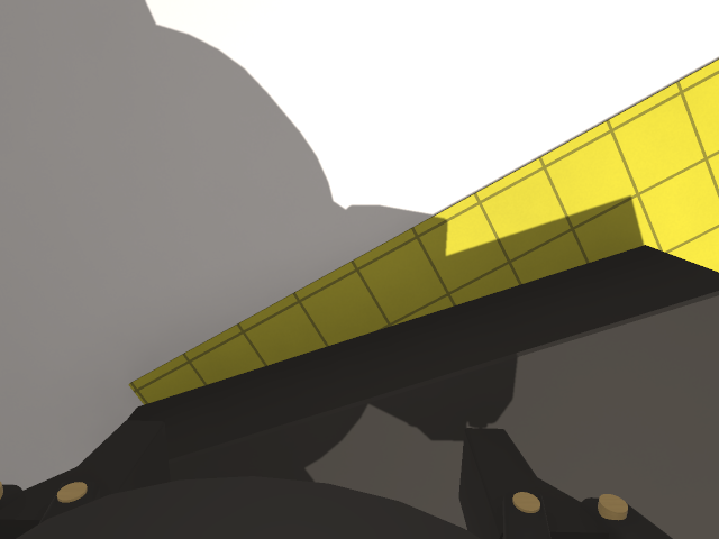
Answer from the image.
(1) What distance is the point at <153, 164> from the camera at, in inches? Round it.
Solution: approx. 6 in
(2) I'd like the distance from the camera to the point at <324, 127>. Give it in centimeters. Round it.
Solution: approx. 15 cm
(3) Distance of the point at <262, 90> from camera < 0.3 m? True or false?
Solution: true
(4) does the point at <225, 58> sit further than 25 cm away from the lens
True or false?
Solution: false
